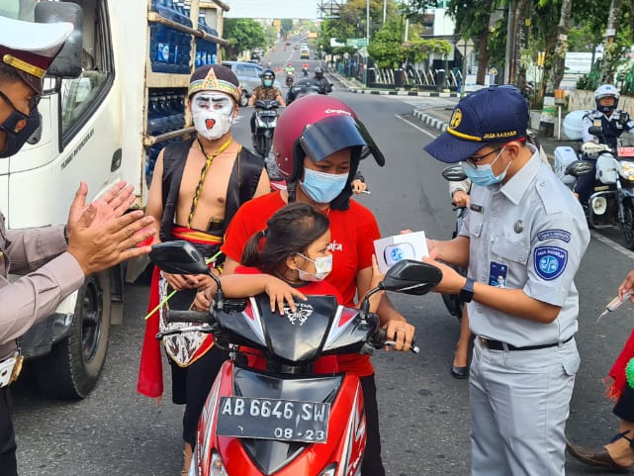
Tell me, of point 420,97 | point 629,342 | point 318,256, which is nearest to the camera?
point 318,256

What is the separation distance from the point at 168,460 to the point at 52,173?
61.4 inches

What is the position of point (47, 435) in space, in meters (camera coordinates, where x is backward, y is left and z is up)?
(-4.24, 1.40, -1.03)

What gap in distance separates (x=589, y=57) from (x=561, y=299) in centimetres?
1940

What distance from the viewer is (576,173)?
923cm

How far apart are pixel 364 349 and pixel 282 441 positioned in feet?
1.50

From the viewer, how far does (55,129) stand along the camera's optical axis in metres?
4.26

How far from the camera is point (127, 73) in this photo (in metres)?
5.71

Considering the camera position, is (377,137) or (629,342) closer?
(629,342)

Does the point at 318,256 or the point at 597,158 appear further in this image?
the point at 597,158

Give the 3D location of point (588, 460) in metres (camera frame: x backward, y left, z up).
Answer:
(-4.05, -1.34, -1.10)

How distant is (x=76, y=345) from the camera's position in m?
4.47

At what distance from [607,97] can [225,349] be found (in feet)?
26.2

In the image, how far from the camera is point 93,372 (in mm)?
4841

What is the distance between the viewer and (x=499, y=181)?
8.68 ft

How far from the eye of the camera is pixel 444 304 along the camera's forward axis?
6.80 metres

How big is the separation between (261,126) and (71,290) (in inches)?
357

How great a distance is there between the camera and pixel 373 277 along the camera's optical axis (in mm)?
2842

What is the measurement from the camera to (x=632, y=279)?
389 centimetres

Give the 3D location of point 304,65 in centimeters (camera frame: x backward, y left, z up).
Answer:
(-4763, 75, 1005)

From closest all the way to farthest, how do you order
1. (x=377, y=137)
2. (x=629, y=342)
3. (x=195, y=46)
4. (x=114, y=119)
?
(x=629, y=342)
(x=114, y=119)
(x=195, y=46)
(x=377, y=137)

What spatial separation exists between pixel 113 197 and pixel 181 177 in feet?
5.95
